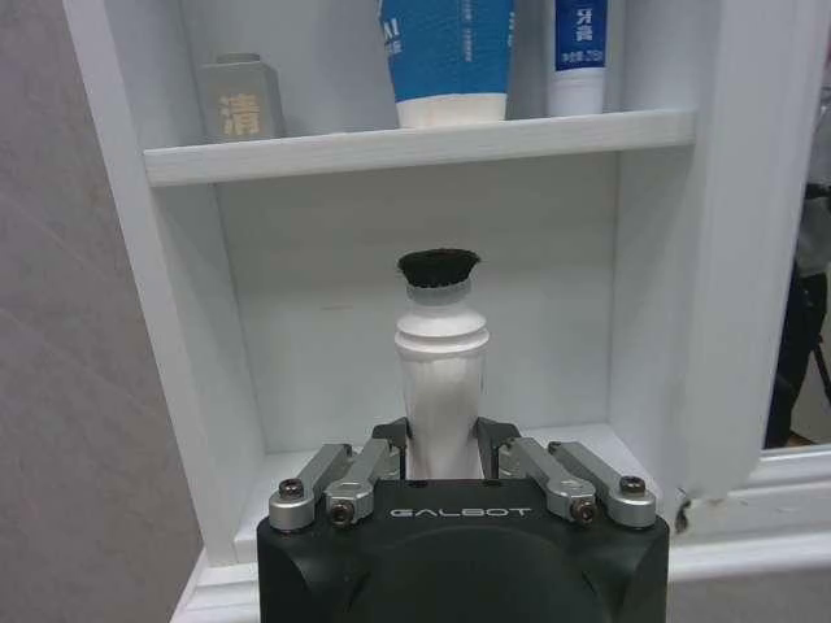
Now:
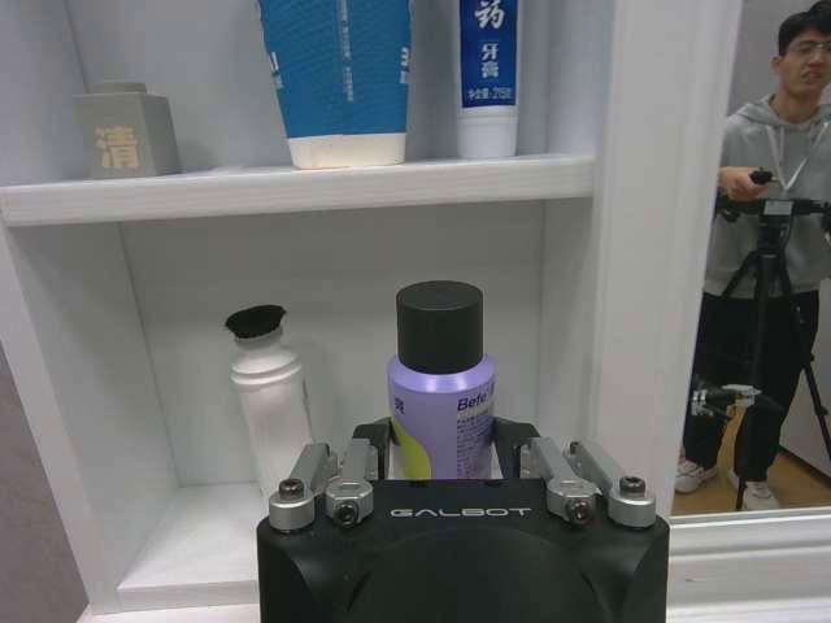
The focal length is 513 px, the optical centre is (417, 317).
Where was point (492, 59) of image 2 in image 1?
[587, 23]
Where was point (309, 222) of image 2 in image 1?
[397, 190]
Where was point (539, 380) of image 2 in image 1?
[611, 337]
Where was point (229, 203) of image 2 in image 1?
[358, 158]
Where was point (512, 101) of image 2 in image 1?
[603, 63]
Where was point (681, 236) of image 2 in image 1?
[779, 175]
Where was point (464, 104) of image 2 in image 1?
[557, 67]
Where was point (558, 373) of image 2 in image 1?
[641, 322]
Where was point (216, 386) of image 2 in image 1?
[303, 353]
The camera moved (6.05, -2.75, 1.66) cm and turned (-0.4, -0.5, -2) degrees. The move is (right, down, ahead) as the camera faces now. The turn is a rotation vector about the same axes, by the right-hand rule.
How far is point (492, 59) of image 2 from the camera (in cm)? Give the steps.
Same point in image 1: (587, 23)
Lens distortion: small
Without the rotation = (587, 23) rotated by (0.4, 0.5, 2) degrees = (603, 24)
Shift in x = 603 - 492 = 111 px
Pixels from centre = 603 - 417 = 186 px
Depth = (focal length × move right - pixels from centre × move ahead) / shift = (513 × 6.05 - 186 × 1.66) / 111 = (3103.65 - 308.76) / 111 = 2794.89 / 111 = 25.2 cm
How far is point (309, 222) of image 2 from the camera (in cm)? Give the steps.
Same point in image 1: (397, 190)
Lens distortion: small
Without the rotation = (397, 190) rotated by (0.4, 0.5, 2) degrees = (406, 186)
Shift in x = 406 - 309 = 97 px
Pixels from centre = 406 - 417 = -11 px
Depth = (focal length × move right - pixels from centre × move ahead) / shift = (513 × 6.05 - (-11) × 1.66) / 97 = (3103.65 - (-18.26)) / 97 = 3121.91 / 97 = 32.2 cm
